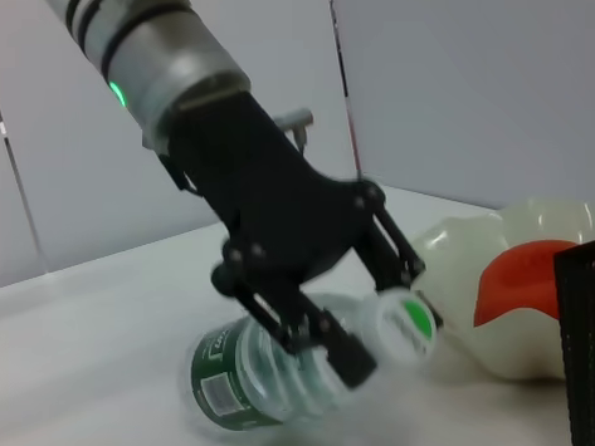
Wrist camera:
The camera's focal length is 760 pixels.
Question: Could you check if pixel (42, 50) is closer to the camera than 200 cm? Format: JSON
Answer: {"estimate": true}

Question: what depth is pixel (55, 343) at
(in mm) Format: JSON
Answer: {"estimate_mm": 628}

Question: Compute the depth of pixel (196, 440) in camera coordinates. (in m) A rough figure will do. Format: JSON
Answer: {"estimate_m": 0.44}

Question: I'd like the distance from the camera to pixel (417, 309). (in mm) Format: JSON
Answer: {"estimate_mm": 323}

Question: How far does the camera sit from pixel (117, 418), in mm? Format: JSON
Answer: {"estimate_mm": 484}

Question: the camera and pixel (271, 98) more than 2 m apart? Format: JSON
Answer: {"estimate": false}

